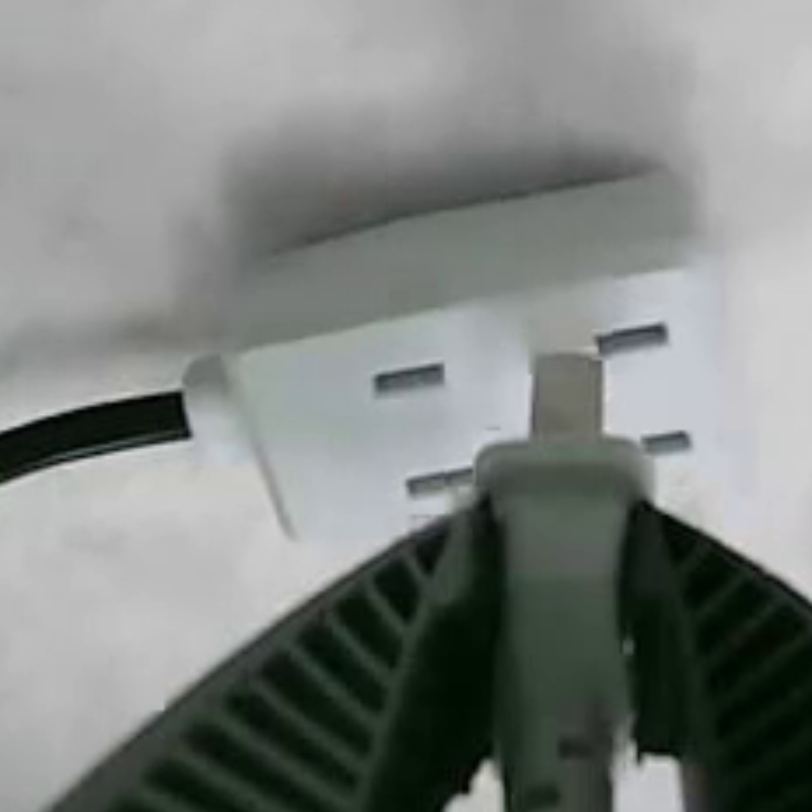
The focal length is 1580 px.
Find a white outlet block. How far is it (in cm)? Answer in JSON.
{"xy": [397, 334], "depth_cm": 15.7}
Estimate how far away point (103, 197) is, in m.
0.166
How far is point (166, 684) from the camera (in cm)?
19.1
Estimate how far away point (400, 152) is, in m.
0.163
